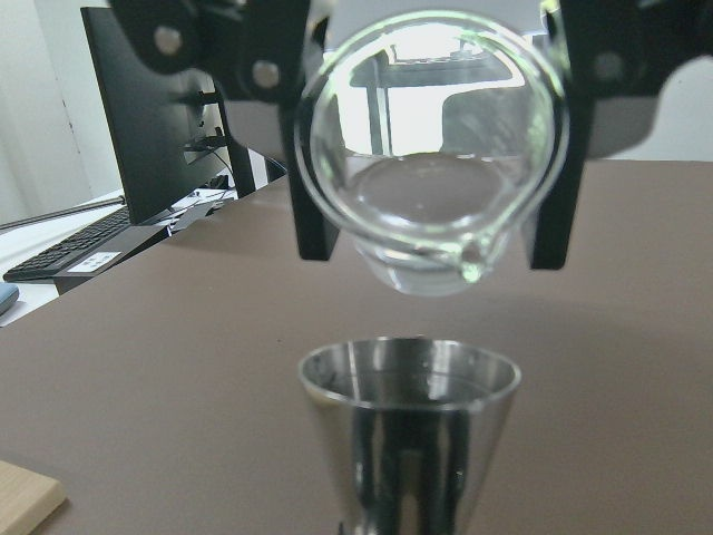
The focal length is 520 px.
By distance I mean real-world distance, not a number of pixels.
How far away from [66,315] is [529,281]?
1.830 ft

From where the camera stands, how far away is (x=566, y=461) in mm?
359

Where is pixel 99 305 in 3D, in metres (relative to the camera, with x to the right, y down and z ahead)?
(-0.321, 0.044, 0.646)

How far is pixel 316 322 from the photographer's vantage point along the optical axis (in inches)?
22.22

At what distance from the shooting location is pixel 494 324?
52.9 centimetres

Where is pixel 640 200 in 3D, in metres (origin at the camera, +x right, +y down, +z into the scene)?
(0.452, -0.113, 0.827)

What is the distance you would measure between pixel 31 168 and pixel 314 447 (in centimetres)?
232.9

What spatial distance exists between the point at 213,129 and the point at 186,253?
405mm

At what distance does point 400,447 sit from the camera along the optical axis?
85 millimetres

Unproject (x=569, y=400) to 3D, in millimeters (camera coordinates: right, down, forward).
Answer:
(171, 105, 417)

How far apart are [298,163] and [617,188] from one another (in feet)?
2.979

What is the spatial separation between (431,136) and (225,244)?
2.414ft

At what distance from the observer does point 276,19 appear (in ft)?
0.302

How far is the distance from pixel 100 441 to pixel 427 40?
43.0 centimetres

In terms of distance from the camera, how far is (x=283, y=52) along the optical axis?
9.5 centimetres

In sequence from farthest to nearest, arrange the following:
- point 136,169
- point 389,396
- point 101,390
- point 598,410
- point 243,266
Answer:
point 136,169 → point 243,266 → point 101,390 → point 598,410 → point 389,396

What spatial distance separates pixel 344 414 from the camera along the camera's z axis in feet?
0.287

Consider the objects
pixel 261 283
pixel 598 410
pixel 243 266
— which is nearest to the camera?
pixel 598 410

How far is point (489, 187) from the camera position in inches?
3.93

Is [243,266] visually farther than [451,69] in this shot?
Yes

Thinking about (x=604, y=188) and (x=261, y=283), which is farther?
(x=604, y=188)

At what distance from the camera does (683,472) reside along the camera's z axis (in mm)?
343

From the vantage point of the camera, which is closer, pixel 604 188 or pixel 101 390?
pixel 101 390
